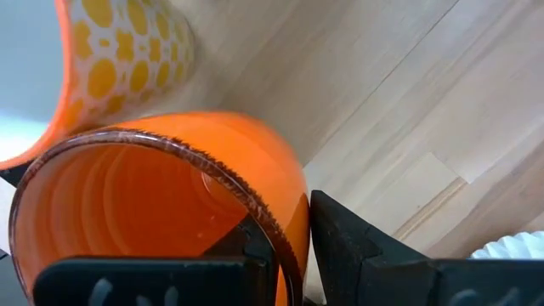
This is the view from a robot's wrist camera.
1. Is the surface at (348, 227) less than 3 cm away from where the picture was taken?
No
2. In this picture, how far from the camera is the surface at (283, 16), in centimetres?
20 cm
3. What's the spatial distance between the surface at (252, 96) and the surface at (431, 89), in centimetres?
13 cm
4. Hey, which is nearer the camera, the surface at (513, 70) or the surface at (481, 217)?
The surface at (513, 70)
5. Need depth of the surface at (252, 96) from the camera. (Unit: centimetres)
22 cm
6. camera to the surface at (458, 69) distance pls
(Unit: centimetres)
19 cm
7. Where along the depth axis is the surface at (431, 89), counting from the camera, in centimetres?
20 cm
